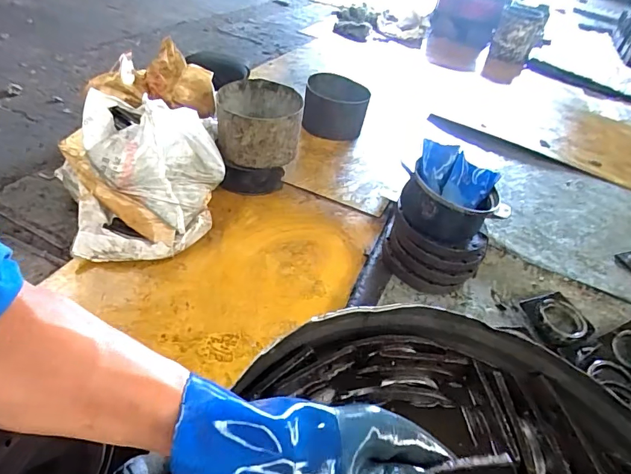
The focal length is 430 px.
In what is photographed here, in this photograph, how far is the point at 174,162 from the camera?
1.252 m

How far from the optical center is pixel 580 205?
169.7cm

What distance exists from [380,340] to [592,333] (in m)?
0.801

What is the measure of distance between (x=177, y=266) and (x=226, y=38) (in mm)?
1934

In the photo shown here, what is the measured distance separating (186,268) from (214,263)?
78mm

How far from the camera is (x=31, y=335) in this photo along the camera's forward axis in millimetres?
304

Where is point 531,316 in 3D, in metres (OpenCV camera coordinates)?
(0.578, 0.211, 1.198)

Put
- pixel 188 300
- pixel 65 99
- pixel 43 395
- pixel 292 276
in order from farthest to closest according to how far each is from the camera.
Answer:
pixel 65 99, pixel 292 276, pixel 188 300, pixel 43 395

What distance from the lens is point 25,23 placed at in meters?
2.016

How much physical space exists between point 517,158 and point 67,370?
1.980 metres

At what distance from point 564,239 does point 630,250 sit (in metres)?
0.211

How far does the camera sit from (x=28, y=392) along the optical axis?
0.302 metres

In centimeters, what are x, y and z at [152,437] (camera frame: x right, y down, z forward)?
(-12.0, 14.7, 31.9)

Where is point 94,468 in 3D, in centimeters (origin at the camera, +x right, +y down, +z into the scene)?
(-21.8, 22.8, 42.7)

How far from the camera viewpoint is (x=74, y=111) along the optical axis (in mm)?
1636

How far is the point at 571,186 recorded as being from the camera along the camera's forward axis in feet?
5.920

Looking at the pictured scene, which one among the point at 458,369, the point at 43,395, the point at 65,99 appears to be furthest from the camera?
the point at 65,99

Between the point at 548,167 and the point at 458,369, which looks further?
the point at 548,167

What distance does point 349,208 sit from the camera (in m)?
1.512

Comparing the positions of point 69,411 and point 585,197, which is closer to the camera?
point 69,411

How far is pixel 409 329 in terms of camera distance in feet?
2.136

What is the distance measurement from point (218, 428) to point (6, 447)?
0.602ft

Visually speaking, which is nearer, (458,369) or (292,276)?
(458,369)
